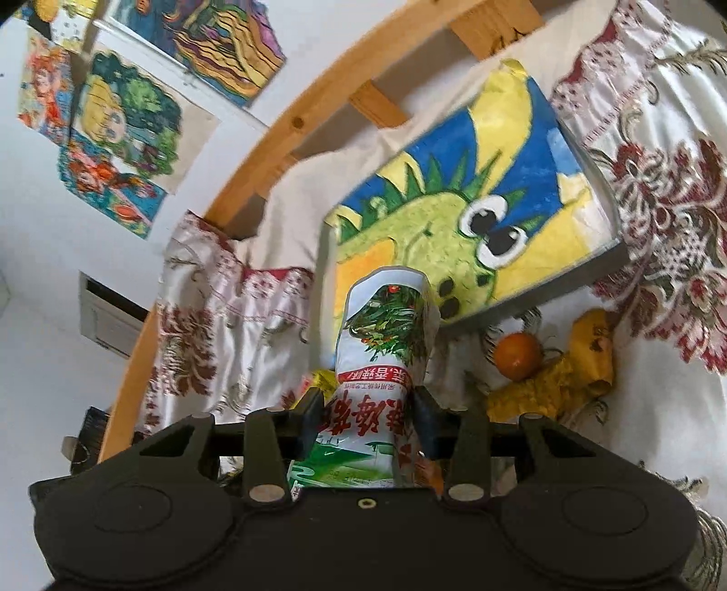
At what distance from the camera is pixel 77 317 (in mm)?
1346

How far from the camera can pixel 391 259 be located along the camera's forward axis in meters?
0.397

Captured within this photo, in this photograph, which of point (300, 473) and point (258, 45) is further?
point (258, 45)

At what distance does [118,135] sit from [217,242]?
38.1 centimetres

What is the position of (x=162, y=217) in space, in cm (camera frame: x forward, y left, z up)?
(75.1, 54.1, 25.3)

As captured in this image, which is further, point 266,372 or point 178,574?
point 266,372

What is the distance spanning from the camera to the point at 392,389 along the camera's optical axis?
13.6 cm

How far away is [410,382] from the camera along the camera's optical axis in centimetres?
14.1

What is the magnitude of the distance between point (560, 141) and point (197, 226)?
2.160 feet

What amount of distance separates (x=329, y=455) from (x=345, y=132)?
1.637 feet

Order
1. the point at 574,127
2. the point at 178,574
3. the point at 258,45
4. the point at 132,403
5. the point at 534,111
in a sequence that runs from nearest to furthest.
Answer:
the point at 178,574 → the point at 574,127 → the point at 534,111 → the point at 258,45 → the point at 132,403

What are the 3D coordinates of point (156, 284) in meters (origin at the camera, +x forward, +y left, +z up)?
(1.033, 0.746, 0.104)

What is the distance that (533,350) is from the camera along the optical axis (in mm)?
214

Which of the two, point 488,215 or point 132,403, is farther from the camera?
point 132,403

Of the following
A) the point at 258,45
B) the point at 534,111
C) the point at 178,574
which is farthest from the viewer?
the point at 258,45

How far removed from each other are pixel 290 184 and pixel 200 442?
51.7cm

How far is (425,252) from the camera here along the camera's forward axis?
1.169ft

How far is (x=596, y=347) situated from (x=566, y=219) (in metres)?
0.117

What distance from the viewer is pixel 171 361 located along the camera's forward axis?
476mm

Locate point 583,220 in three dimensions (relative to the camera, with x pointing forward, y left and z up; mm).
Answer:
(215, -165, 72)

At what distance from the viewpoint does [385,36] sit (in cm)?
33.9

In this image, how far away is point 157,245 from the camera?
33.53 inches

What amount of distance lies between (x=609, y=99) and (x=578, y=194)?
0.370 feet
